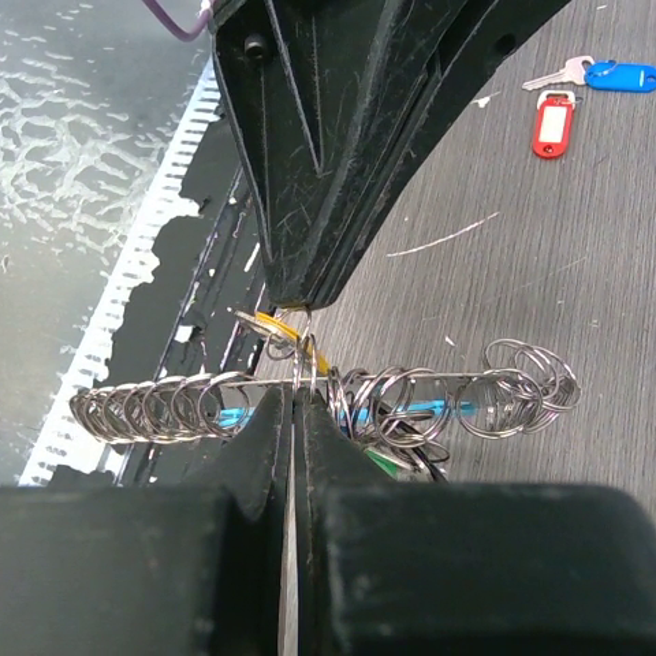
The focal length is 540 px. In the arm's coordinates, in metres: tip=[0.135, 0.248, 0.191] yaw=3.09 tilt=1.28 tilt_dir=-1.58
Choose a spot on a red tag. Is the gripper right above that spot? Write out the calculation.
Red tag: at (551, 126)
Going straight down, the gripper lands at: (341, 483)
Gap right in the image: about 0.153 m
Gap up in the image: about 0.234 m
Image right, in the arm's axes = (cos(yaw), sin(yaw)) = (cos(3.09), sin(3.09)) = (-0.999, 0.052)
Image up, in the arm's axes = (-sin(yaw), cos(yaw)) = (-0.052, -0.999)
Move = gap right * image right + gap up * image up = 0.153 * (-0.999, 0.052) + 0.234 * (-0.052, -0.999) = (-0.165, -0.226) m
Goal = tip + move = (0.135, 0.248) + (-0.165, -0.226) = (-0.030, 0.022) m
Distance to move = sqrt((-0.165)^2 + (-0.226)^2) = 0.280 m
Lined up (within 0.02 m)? 0.280 >= 0.02, so no
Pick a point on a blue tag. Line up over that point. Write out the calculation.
Blue tag: at (622, 75)
Going straight down, the gripper lands at: (341, 483)
Gap right in the image: about 0.208 m
Gap up in the image: about 0.273 m
Image right, in the arm's axes = (cos(yaw), sin(yaw)) = (cos(3.09), sin(3.09)) = (-0.999, 0.052)
Image up, in the arm's axes = (-sin(yaw), cos(yaw)) = (-0.052, -0.999)
Move = gap right * image right + gap up * image up = 0.208 * (-0.999, 0.052) + 0.273 * (-0.052, -0.999) = (-0.222, -0.262) m
Goal = tip + move = (0.135, 0.248) + (-0.222, -0.262) = (-0.087, -0.014) m
Distance to move = sqrt((-0.222)^2 + (-0.262)^2) = 0.343 m
Already lined up (within 0.02 m)? 0.343 >= 0.02, so no
